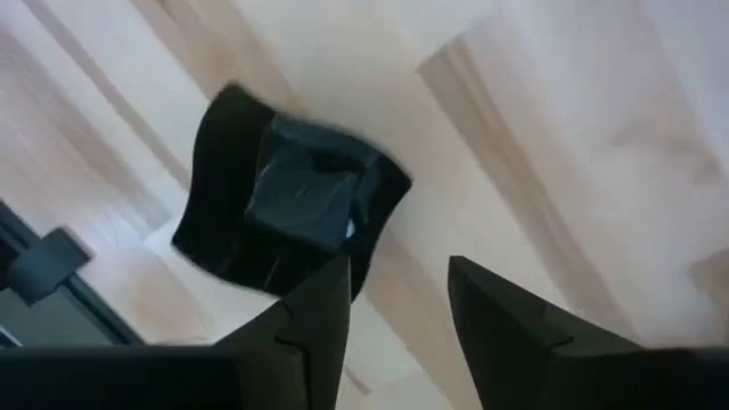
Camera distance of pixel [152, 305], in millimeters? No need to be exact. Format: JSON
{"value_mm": 250}

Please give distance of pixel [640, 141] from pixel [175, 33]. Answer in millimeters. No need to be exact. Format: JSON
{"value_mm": 226}

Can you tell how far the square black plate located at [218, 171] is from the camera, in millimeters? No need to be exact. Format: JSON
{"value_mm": 171}

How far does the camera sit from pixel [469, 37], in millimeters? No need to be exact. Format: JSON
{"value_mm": 160}

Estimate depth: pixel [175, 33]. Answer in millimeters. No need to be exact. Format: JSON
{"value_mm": 183}

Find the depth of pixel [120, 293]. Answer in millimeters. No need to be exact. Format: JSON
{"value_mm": 249}

